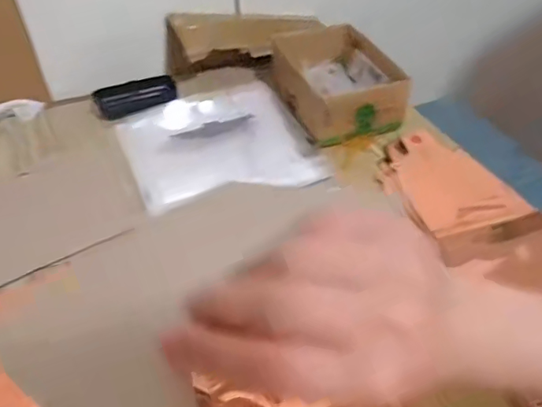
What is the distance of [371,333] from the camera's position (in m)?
0.156

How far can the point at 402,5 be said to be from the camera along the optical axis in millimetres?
1506

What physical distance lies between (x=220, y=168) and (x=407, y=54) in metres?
1.172

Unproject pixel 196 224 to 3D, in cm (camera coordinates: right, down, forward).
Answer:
(-6.6, 2.0, 44.9)

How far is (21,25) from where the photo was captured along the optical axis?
2.186ft

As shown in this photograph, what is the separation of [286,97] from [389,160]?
0.182m

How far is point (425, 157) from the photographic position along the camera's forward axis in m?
0.604

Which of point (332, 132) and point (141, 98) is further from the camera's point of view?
point (141, 98)

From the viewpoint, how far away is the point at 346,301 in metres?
0.158

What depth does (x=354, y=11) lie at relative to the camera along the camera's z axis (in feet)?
5.435

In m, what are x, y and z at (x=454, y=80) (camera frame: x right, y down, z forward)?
(0.544, -0.363, 1.474)

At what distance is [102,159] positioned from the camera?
2.050ft

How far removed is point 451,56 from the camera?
144.6cm

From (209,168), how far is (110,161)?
12.4cm

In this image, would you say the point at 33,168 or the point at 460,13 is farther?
the point at 460,13

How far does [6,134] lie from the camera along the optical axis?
0.667 m

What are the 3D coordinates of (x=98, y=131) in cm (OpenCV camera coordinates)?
(-22.5, -9.3, 66.8)

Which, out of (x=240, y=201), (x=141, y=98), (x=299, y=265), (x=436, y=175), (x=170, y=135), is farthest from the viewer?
(x=141, y=98)

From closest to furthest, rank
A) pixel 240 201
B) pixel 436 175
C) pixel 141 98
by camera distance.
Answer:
pixel 240 201, pixel 436 175, pixel 141 98

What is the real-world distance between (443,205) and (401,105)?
0.160 meters

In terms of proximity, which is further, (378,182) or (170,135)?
(170,135)

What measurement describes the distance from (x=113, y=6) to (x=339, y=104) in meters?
0.363

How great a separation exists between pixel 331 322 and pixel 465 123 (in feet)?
4.961
